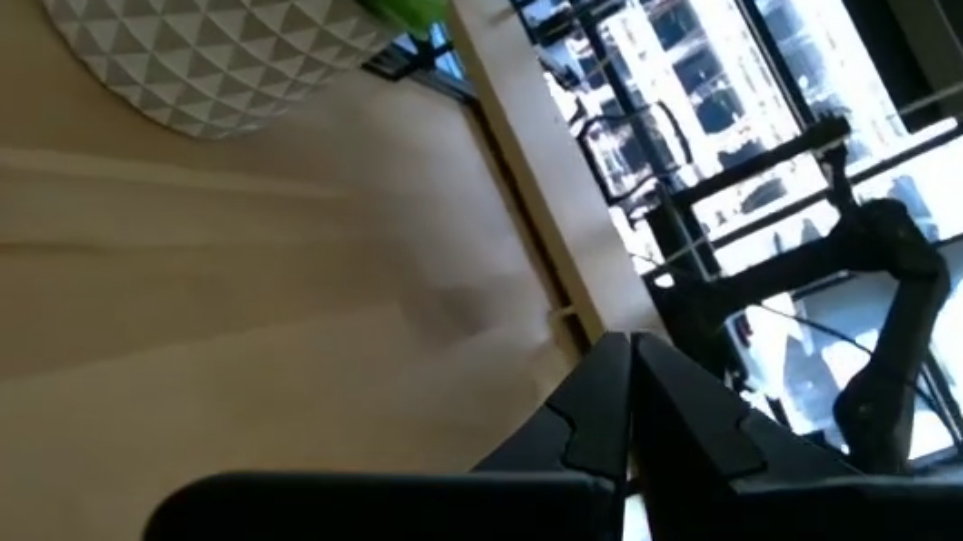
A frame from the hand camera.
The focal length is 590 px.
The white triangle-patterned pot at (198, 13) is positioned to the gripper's left.
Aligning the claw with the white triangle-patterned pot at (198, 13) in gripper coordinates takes 17.9 cm to the left and 6.8 cm up.
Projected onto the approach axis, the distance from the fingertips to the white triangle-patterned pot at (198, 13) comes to 18.8 cm.
